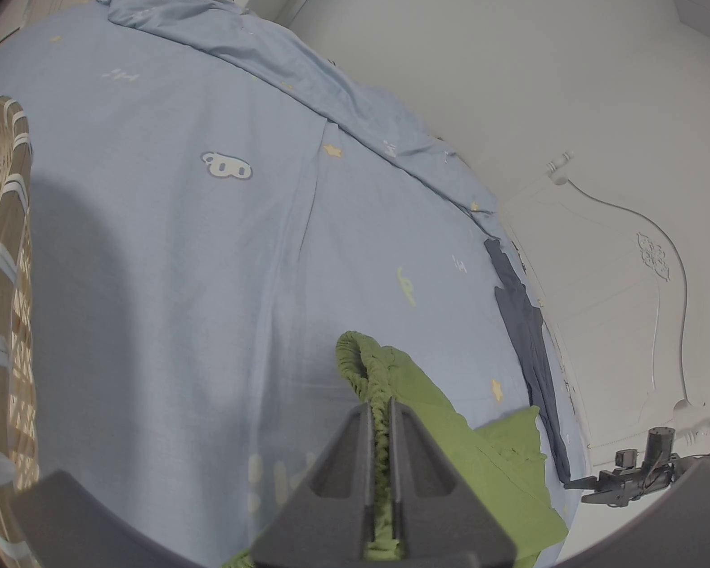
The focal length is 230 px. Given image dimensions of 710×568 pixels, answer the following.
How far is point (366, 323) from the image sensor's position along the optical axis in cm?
21.2

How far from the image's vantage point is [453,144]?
1391 mm

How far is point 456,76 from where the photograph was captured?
100.6 centimetres

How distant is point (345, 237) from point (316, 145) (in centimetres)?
17.1

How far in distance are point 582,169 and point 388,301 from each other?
1.358 m

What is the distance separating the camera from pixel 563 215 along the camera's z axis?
0.828m

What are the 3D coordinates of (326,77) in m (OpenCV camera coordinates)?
(-0.069, -0.425, 0.386)

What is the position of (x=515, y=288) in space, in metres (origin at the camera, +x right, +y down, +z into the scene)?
(0.435, 0.011, 0.545)

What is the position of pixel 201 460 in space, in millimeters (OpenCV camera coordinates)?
(-84, 92, 94)

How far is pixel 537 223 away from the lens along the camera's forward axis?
94.4 centimetres

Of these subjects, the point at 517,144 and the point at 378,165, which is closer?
the point at 378,165

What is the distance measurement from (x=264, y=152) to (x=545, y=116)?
5.904 ft

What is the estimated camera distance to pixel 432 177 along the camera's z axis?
53.1 centimetres

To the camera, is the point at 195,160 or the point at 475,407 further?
the point at 475,407

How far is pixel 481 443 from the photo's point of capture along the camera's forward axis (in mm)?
193

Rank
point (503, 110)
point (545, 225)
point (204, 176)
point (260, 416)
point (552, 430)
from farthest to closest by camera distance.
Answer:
point (503, 110), point (545, 225), point (552, 430), point (204, 176), point (260, 416)

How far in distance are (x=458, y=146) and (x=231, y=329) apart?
5.871 ft

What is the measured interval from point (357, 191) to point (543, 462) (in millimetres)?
532

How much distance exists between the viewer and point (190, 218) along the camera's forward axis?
0.504ft

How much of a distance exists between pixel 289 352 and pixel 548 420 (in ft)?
1.829

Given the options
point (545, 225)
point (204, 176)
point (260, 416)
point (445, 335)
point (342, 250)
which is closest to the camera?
point (260, 416)

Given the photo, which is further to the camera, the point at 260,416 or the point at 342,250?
the point at 342,250

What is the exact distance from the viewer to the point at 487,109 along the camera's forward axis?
114.2 cm
